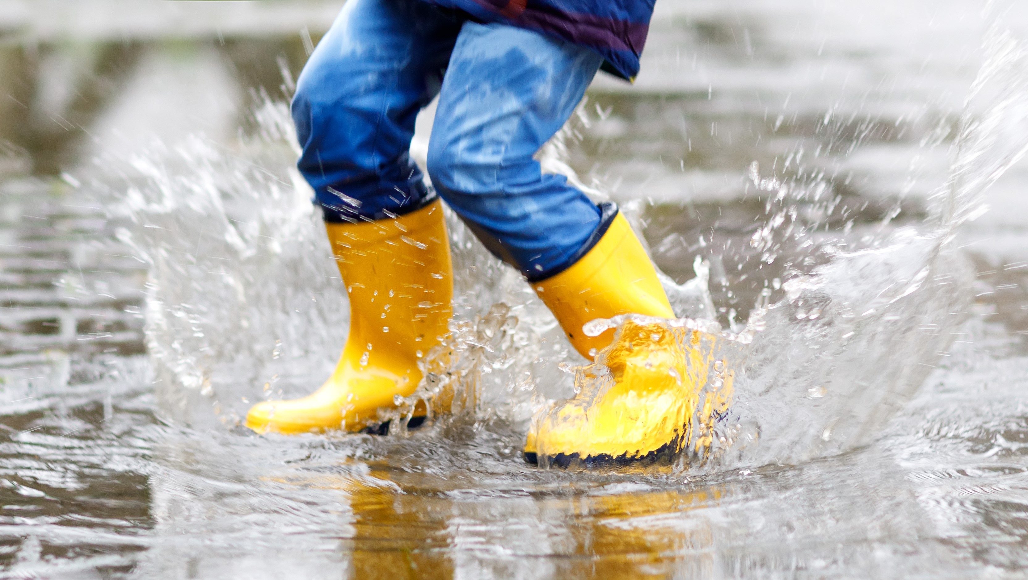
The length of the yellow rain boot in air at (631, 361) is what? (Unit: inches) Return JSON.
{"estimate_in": 7.9}
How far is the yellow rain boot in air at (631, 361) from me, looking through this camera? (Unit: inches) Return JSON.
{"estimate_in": 43.3}
